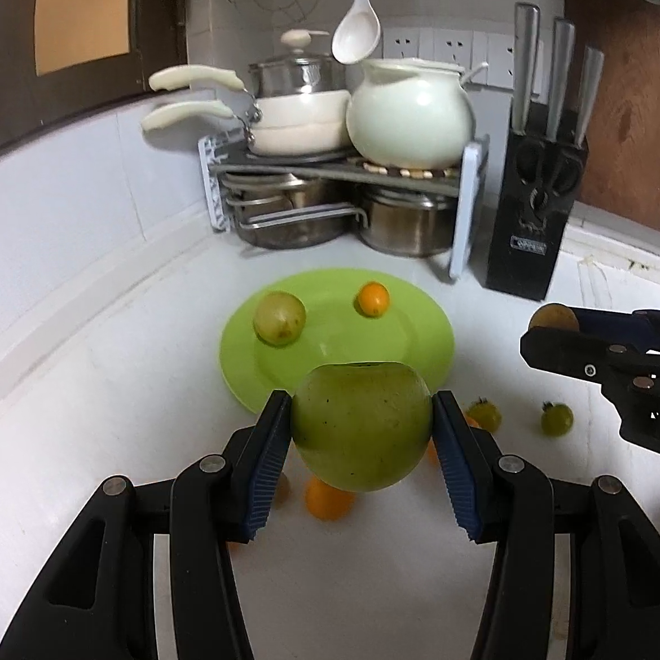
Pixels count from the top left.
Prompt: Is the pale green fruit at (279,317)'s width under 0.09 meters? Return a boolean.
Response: true

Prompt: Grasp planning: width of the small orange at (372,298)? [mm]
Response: Maybe 35 millimeters.

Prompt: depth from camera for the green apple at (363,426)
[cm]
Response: Close to 9.7 centimeters.

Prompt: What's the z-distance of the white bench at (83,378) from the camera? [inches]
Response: Approximately 11.2 inches.

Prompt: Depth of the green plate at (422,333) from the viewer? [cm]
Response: It's roughly 33.1 centimeters from the lens.

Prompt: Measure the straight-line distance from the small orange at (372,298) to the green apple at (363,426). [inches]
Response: They're about 10.1 inches apart.

